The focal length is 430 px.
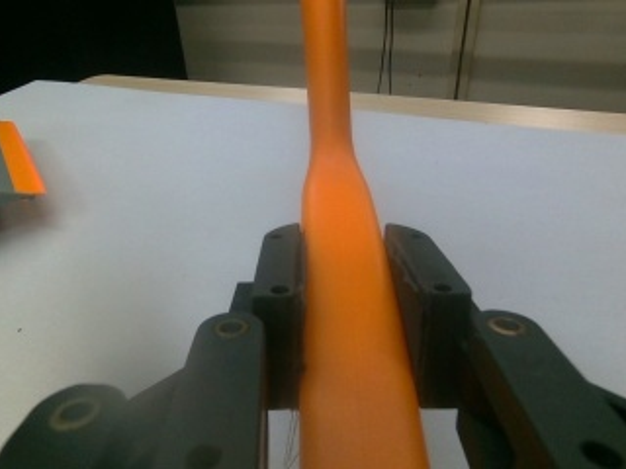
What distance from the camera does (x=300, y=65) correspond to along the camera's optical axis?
1.480 meters

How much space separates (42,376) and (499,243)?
24.5cm

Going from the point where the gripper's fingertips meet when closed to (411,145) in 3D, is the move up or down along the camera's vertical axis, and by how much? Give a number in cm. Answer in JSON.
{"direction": "up", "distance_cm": 7.9}

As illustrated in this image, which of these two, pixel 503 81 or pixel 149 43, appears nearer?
pixel 149 43

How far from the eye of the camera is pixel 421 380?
7.8 cm

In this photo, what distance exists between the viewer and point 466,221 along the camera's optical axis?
26.3 cm

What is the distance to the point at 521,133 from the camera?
0.352m

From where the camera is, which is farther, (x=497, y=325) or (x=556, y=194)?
(x=556, y=194)

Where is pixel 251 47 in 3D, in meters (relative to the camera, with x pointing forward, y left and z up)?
(1.492, 0.217, 0.660)

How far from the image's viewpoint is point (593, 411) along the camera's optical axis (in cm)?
5.1

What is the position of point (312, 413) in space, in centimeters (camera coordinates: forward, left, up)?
(7.3, 0.0, -3.1)

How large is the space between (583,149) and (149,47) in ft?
3.981

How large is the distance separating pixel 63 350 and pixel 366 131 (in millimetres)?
283

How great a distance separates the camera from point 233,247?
0.258m

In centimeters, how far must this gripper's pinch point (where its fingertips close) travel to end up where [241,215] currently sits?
18.1

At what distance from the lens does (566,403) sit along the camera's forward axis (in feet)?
0.173

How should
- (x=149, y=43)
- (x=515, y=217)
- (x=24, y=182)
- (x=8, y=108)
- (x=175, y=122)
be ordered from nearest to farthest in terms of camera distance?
(x=515, y=217), (x=24, y=182), (x=175, y=122), (x=8, y=108), (x=149, y=43)

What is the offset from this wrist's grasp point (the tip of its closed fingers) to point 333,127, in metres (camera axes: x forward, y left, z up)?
(0.050, -0.001, 0.047)

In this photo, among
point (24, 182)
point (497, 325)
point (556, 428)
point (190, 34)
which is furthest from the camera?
point (190, 34)

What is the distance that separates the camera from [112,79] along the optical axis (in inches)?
25.11

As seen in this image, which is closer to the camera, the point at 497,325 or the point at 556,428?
the point at 556,428

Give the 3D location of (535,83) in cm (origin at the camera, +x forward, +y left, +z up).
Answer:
(129.2, -67.2, 45.9)

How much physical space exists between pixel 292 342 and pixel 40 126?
1.602ft

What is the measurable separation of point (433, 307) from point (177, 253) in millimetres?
209

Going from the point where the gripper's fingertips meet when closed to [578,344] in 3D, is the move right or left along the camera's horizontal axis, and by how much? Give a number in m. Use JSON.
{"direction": "right", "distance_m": 0.109}

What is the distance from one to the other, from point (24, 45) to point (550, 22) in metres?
1.351

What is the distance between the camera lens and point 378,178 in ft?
1.019
